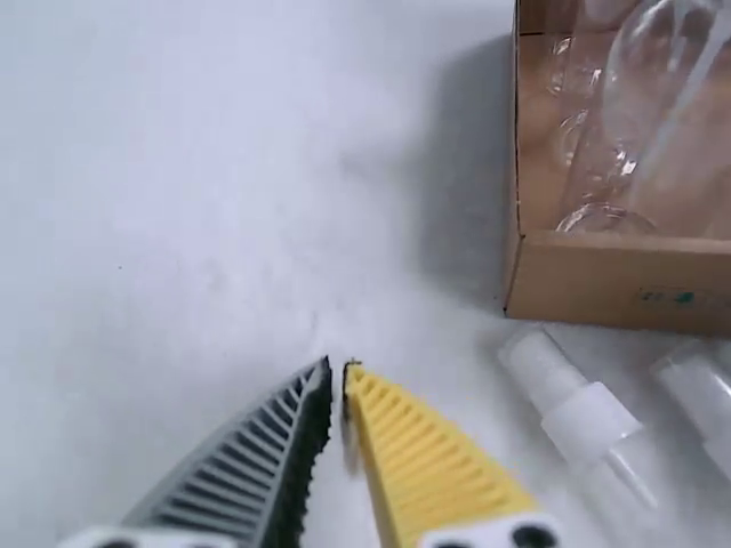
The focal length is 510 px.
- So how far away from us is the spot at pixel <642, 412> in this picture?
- 0.155m.
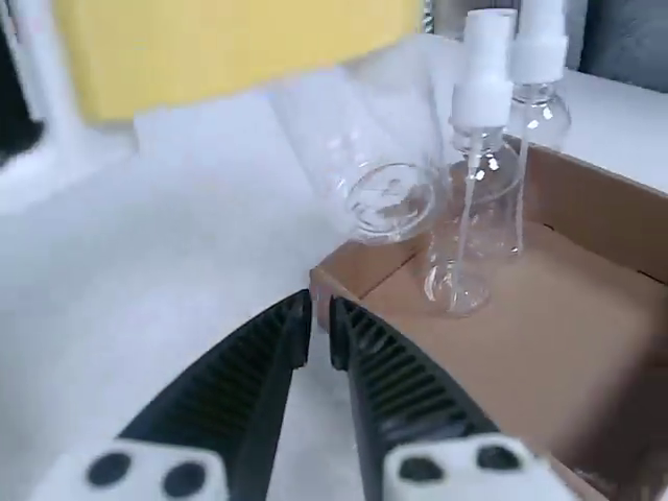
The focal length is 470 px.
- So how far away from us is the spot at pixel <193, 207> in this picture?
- 0.381m.
